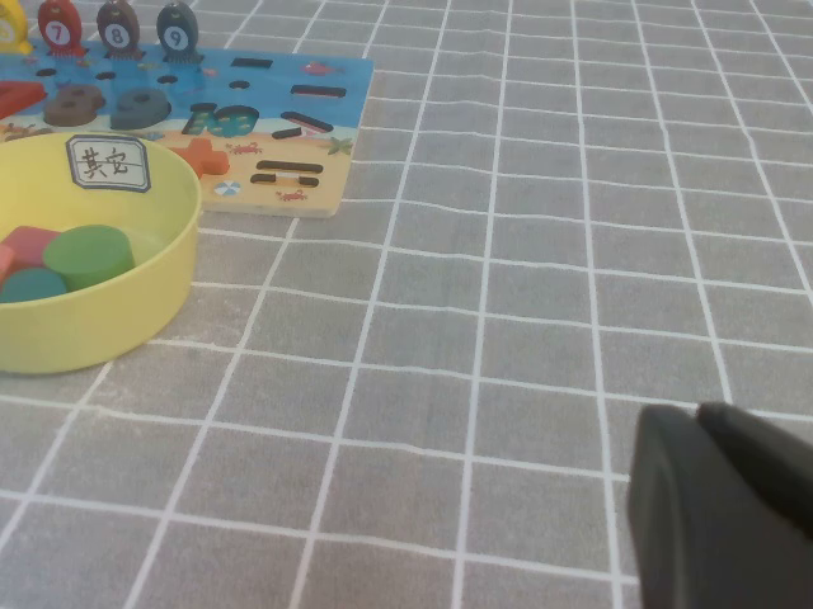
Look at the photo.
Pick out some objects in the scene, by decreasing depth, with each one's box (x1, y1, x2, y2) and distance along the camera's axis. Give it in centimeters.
numbered toy fish: [97, 0, 142, 58]; 47.9 cm
numbered toy fish: [156, 0, 203, 63]; 47.6 cm
blue puzzle board: [0, 41, 373, 217]; 43.7 cm
red block: [0, 226, 60, 274]; 33.4 cm
green round block: [43, 225, 135, 292]; 30.9 cm
green round block: [0, 268, 67, 303]; 29.8 cm
yellow bowl: [0, 133, 201, 373]; 27.9 cm

